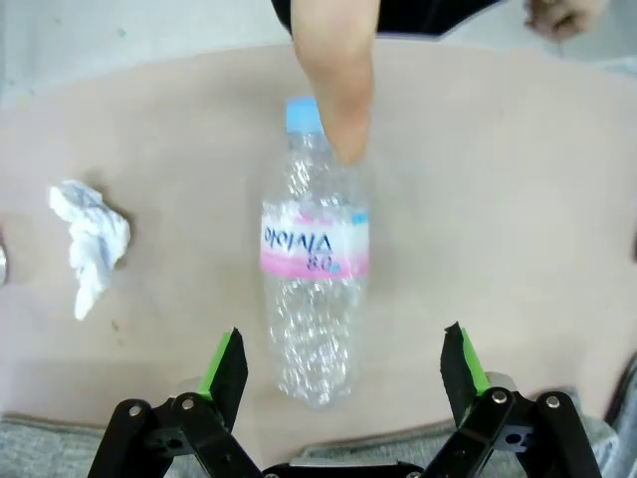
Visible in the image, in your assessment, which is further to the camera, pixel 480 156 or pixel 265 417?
pixel 265 417

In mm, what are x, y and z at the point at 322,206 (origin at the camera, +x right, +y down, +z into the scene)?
(0, -18, 171)

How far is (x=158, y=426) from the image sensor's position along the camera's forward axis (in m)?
0.089

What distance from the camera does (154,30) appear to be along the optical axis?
939 millimetres

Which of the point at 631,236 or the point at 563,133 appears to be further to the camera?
the point at 631,236

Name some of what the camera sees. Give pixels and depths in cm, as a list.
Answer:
- bottle [314, 290]: 17.9 cm

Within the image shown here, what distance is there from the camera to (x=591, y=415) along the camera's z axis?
282 mm

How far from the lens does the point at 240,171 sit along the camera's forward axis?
0.683 feet

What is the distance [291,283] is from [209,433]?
0.100 meters

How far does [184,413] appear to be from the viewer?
9.2 cm

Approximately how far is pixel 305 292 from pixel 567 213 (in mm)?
206

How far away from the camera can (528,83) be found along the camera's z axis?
0.205 metres

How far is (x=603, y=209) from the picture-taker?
0.230 meters

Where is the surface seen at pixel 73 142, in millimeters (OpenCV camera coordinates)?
(-166, -68, 194)

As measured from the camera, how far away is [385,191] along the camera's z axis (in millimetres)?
217

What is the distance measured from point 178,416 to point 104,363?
0.192m

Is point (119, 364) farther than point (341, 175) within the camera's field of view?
Yes

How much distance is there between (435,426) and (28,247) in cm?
34.9
